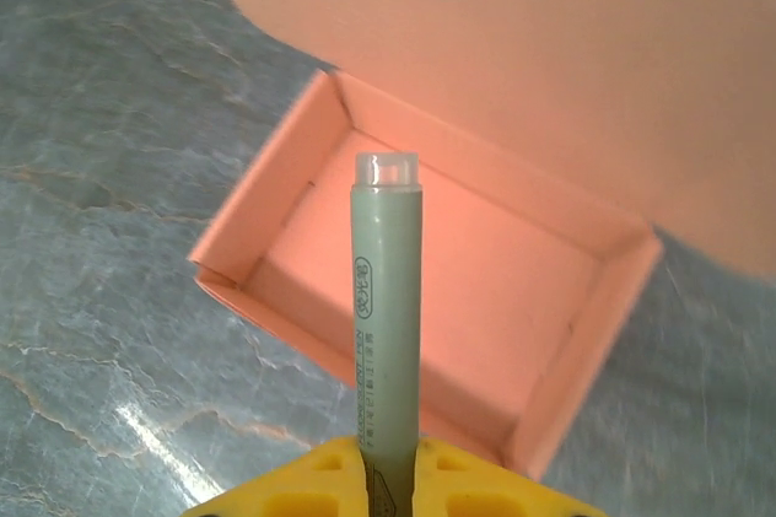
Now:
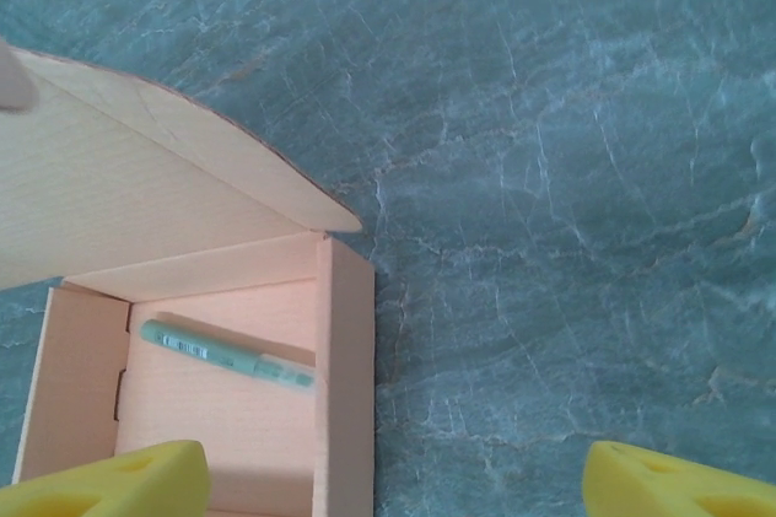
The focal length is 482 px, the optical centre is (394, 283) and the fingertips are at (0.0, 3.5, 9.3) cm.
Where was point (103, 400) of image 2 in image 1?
[285, 200]
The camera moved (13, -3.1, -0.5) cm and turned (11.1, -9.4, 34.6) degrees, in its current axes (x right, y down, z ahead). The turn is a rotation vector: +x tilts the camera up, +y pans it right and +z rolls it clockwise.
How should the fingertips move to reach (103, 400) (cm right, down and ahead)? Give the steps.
Same point in image 1: (285, 200)
Lens distortion: small
Without the rotation = (285, 200) rotated by (-11.1, 9.4, -34.6) degrees = (362, 341)
Shift in x = 362 - 103 = 259 px
Pixels from centre = 362 - 394 = -32 px
Depth = (focal length * move right - pixels from centre * move ahead) / shift = (482 * 13 - (-32) * (-0.5)) / 259 = (6266 - 16) / 259 = 6250 / 259 = 24.1 cm
Right of the camera ~ -14.7 cm
Down from the camera ~ 6.0 cm
From the fingertips = (right, down, depth) - fingertips = (-14.7, 6.0, 24.1) - (0.0, 3.5, 9.3) = (-14.7, 2.5, 14.8) cm
Would closing now pinch that exact spot? no
